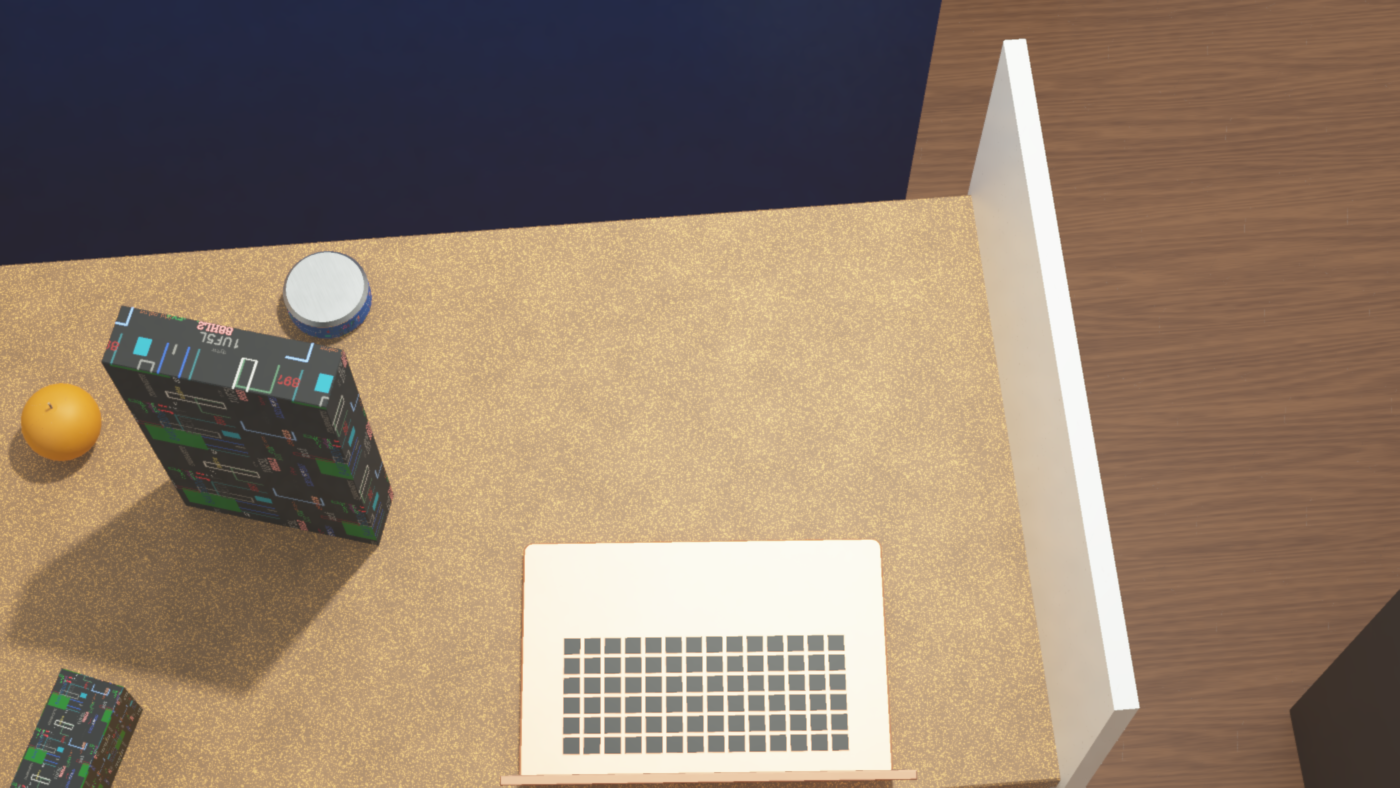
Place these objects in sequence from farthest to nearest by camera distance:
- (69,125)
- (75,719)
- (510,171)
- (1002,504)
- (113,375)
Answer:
1. (510,171)
2. (69,125)
3. (1002,504)
4. (75,719)
5. (113,375)

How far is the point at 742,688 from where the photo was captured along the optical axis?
6.658 feet

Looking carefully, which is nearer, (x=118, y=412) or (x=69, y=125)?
(x=118, y=412)

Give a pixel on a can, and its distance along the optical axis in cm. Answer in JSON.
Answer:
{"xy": [327, 294], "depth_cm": 216.9}

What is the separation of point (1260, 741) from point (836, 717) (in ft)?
3.391

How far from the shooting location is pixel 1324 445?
3013mm

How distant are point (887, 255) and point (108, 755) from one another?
0.899m

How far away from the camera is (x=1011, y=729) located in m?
2.028

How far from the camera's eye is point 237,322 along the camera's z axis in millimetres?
2195

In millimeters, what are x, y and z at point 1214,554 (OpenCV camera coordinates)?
(693, 216, 2948)

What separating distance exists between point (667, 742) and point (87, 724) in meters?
0.520

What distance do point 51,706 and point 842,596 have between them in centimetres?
72.9

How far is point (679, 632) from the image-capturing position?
2.052 m

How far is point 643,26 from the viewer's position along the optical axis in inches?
97.27

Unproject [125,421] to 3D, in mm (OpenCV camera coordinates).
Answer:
(-565, 27, 2151)

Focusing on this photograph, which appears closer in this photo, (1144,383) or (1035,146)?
(1035,146)

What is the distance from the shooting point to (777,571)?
2077 mm

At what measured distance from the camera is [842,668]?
2038mm
